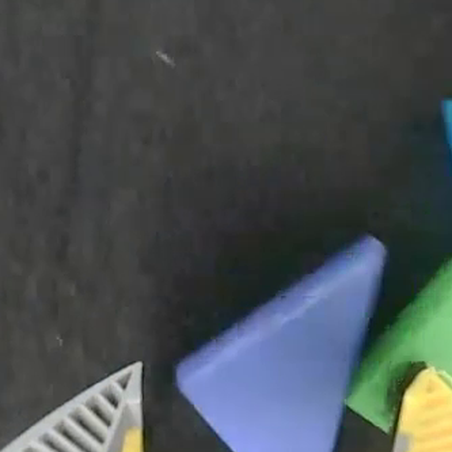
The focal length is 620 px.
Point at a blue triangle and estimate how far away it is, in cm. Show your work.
Position in the image: (268, 383)
Opposite edges: (204, 347), (346, 387)
Size in the image = √((346 - 204)² + (387 - 347)²) = 148 px
Actual size ≈ 2.8 cm
Distance from the camera = focal length · actual size / size in the image = 620 · 2.8 / 148 = 11.7 cm
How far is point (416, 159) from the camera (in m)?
0.11
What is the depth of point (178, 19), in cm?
10.0
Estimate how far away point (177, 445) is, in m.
0.13
